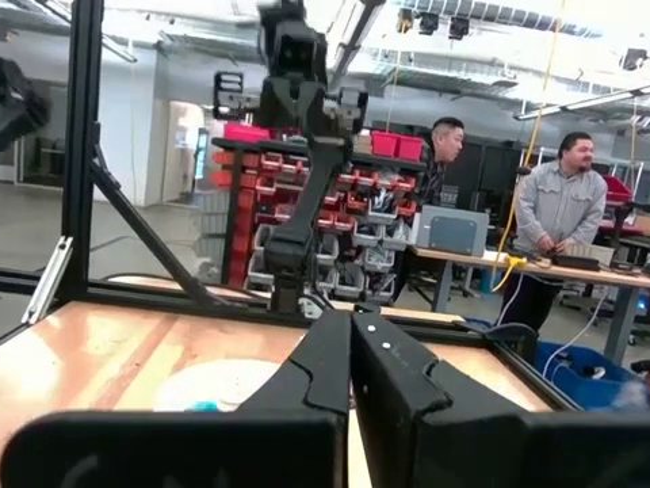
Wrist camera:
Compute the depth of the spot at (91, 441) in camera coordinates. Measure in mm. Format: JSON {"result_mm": 33}
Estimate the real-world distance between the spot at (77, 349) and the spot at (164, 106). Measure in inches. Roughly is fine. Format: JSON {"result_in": 185}
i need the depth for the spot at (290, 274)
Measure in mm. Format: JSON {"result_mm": 756}
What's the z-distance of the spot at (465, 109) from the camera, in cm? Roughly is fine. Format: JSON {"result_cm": 489}
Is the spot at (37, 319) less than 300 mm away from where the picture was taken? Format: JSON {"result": false}
